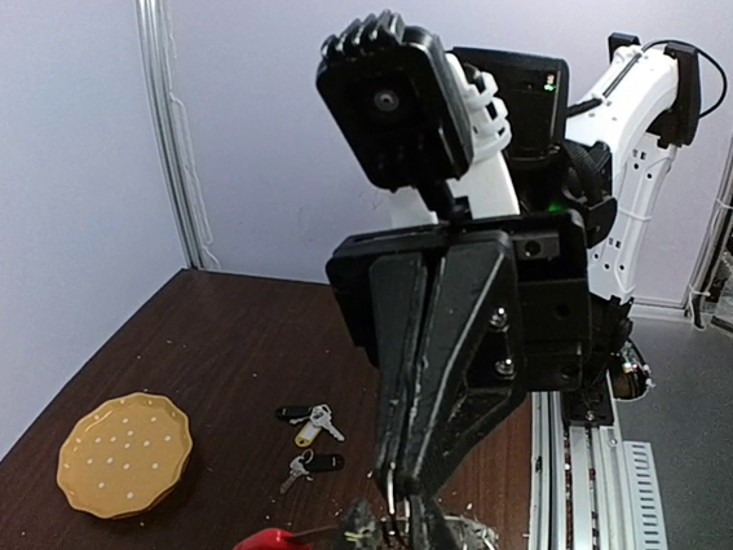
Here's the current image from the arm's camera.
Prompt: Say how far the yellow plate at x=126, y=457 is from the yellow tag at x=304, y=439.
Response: I'd say 23.5 cm.

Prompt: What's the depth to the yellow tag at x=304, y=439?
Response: Roughly 49.6 cm.

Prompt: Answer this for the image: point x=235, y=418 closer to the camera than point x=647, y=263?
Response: yes

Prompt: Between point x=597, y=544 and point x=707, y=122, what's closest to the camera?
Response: Point x=597, y=544, I think.

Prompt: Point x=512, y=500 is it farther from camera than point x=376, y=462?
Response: yes

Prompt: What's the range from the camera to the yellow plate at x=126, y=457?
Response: I'd say 46.0 cm.

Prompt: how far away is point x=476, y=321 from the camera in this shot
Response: Its depth is about 12.1 cm.

